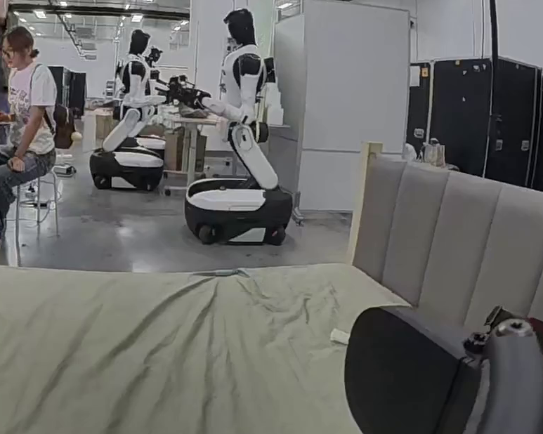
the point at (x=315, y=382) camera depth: 74.3 centimeters.
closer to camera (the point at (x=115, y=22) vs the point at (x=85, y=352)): The point at (x=85, y=352).
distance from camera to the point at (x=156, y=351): 75.3 centimeters.
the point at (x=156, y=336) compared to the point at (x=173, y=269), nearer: The point at (x=156, y=336).
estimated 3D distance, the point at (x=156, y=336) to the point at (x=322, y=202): 269.8 centimeters.
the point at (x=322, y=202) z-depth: 339.4 centimeters.
